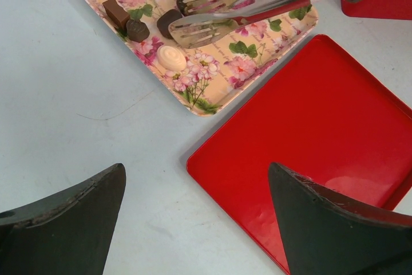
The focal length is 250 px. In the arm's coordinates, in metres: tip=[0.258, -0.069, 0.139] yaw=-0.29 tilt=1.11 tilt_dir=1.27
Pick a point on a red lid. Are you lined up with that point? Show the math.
Red lid: at (322, 131)
Going straight down, the gripper lands at: (195, 179)
Offset right in the image ≈ 0.152 m
Offset up in the image ≈ 0.056 m
Image right, in the arm's axes = (cos(yaw), sin(yaw)) = (cos(-0.29), sin(-0.29)) = (0.958, -0.286)
Image up, in the arm's axes = (-sin(yaw), cos(yaw)) = (0.286, 0.958)
Move = offset right × image right + offset up × image up = 0.152 × (0.958, -0.286) + 0.056 × (0.286, 0.958) = (0.162, 0.010) m
New position = tip + move = (0.258, -0.069) + (0.162, 0.010) = (0.420, -0.059) m
Length of the move = √(0.162² + 0.010²) = 0.162 m
Lined up (within 0.02 m)? 0.162 ≥ 0.02, so no
